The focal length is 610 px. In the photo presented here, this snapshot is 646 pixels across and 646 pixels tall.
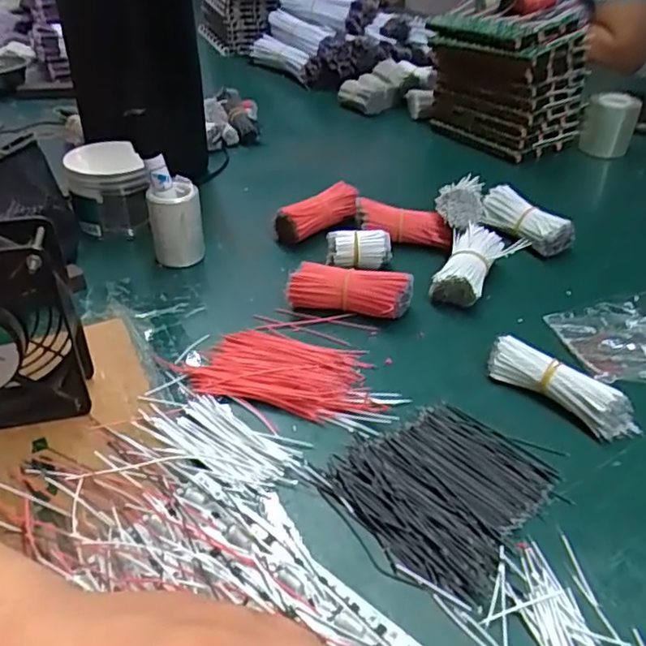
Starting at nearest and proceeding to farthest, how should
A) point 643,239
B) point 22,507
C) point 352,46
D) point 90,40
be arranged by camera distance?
point 22,507
point 643,239
point 90,40
point 352,46

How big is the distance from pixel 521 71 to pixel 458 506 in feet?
1.722

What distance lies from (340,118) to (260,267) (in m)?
0.411

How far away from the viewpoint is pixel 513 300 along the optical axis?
49.1 centimetres

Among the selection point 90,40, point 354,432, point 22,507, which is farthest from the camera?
point 90,40

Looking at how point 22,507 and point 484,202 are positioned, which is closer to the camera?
point 22,507

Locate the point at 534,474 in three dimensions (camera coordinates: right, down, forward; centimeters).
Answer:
(12.2, 8.7, 35.1)

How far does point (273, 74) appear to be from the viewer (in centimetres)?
102.5

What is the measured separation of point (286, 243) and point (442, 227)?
143 mm

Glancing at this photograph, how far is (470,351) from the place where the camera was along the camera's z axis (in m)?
0.442

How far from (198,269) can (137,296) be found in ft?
0.206

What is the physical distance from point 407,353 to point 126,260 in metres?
0.270

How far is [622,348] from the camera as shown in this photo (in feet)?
1.428

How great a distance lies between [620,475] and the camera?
35.2cm

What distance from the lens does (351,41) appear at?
35.59 inches

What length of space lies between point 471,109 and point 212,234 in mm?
371

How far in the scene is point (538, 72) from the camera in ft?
2.201

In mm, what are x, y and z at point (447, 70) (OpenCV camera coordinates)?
(151, -307, 739)

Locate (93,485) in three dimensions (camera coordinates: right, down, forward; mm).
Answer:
(-123, 87, 327)

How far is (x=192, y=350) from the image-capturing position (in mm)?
442

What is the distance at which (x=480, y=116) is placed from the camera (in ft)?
2.393

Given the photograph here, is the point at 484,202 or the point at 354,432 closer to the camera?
the point at 354,432

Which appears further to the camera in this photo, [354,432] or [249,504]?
[354,432]
